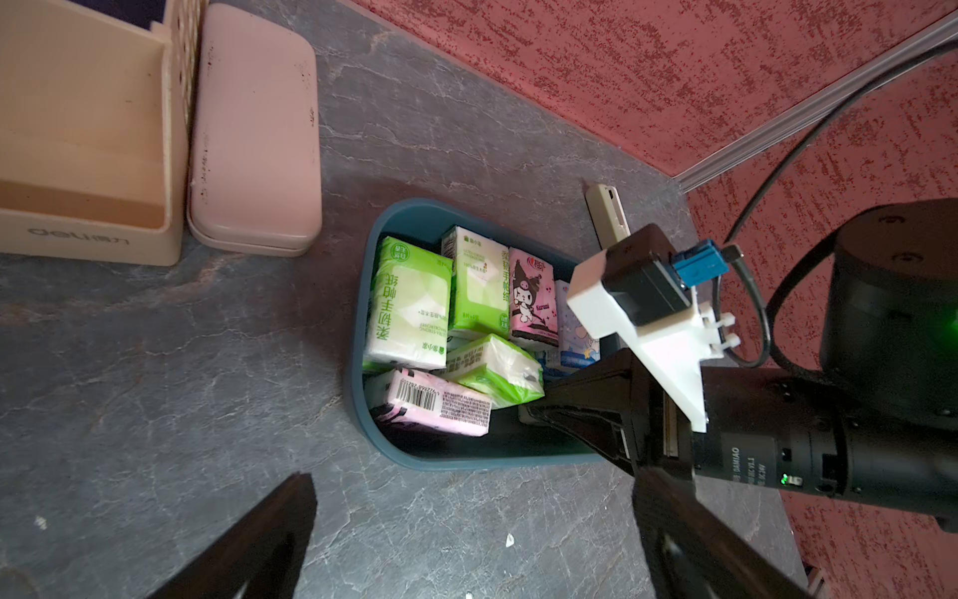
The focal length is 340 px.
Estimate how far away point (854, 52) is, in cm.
52.7
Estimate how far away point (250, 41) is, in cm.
23.3
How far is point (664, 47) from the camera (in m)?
0.47
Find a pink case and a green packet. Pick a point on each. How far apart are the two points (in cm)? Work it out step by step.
Pink case: pixel (254, 210), depth ≈ 20.4 cm
Green packet: pixel (490, 367), depth ≈ 21.2 cm
Difference in the image plane ≈ 16.9 cm
Depth difference = 21.2 - 20.4 = 0.8 cm
Straight-line distance = √(difference in the image plane² + depth difference²) = √(16.9² + 0.8²) = 16.9 cm
